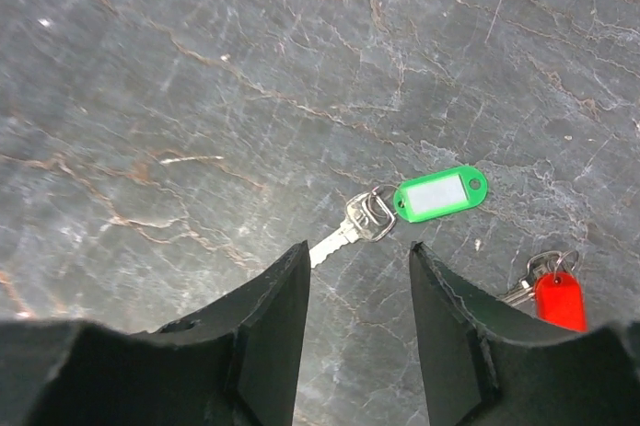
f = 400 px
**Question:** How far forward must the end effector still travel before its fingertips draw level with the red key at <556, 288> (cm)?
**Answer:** 1.0 cm

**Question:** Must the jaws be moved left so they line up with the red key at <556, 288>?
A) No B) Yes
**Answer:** A

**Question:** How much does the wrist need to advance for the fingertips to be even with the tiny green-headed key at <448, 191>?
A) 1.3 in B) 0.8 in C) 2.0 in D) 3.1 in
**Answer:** C

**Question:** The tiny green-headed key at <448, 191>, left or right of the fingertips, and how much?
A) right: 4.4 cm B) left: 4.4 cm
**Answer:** A

